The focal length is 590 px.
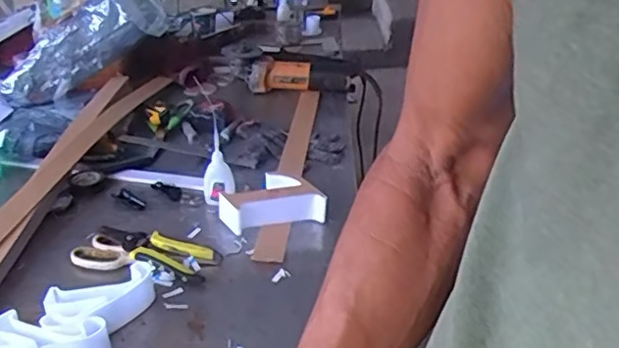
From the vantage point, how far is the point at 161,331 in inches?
24.47

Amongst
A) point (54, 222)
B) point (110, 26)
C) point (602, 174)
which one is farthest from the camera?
point (110, 26)

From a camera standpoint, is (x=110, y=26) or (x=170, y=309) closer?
(x=170, y=309)

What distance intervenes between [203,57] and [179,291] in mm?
947

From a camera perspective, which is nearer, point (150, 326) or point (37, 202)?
point (150, 326)

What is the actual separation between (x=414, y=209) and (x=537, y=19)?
0.168m

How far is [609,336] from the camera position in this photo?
216 mm

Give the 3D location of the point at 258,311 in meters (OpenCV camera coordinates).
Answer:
(-0.059, 0.154, 0.660)

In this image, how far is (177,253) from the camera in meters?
0.737

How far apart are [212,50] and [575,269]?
4.744 feet

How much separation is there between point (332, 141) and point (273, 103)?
0.377 metres

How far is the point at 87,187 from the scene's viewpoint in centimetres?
89.8

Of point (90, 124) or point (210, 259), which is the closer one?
point (210, 259)

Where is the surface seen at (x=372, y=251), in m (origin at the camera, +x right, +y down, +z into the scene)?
(0.035, 0.047, 0.372)

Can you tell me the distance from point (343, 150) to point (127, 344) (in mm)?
564

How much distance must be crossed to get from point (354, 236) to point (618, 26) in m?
0.213

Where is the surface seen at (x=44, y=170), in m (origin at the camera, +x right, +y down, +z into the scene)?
(-0.405, -0.007, 0.851)

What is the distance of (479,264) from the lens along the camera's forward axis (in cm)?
28.9

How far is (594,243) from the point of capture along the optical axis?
21.6cm

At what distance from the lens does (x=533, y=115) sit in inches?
9.44

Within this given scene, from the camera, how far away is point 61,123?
109.7 centimetres

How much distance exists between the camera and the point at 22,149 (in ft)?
3.143

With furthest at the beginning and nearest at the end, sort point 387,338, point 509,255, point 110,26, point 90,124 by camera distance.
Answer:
point 110,26 → point 90,124 → point 387,338 → point 509,255
